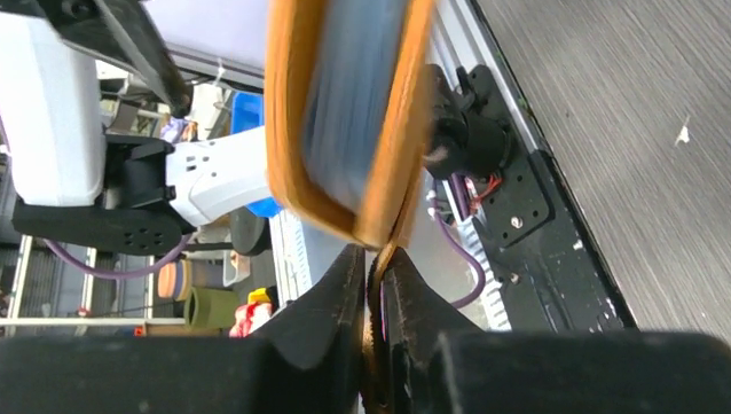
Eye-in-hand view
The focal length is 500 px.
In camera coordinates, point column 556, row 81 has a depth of 45.8 cm.
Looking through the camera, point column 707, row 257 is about 33.2 cm away.
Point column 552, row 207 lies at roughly 44.0 cm from the camera.
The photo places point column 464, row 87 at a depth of 55.0 cm.
